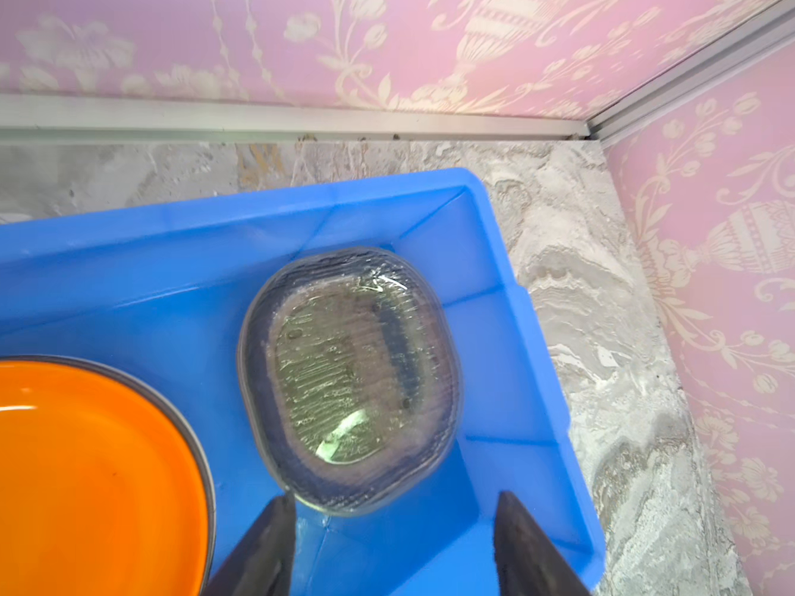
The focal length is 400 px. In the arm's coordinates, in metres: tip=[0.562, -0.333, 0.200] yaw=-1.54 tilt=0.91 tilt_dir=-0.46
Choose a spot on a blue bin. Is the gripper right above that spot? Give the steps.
Blue bin: pixel (198, 207)
Going straight down, the gripper lands at: (240, 461)
Offset right in the picture: about -0.045 m
Offset up in the picture: about 0.099 m
Picture right, in the arm's axes = (cos(yaw), sin(yaw)) = (cos(-1.54), sin(-1.54)) = (0.031, -1.000)
Picture up, in the arm's axes = (-sin(yaw), cos(yaw)) = (1.000, 0.031)
Move = offset right * picture right + offset up * picture up = -0.045 * (0.031, -1.000) + 0.099 * (1.000, 0.031) = (0.098, 0.048) m
Target = tip + move = (0.562, -0.333) + (0.098, 0.048) = (0.660, -0.285) m
Distance to move = sqrt(0.098^2 + 0.048^2) = 0.109 m
Lined up (within 0.02 m)? 0.109 >= 0.02, so no
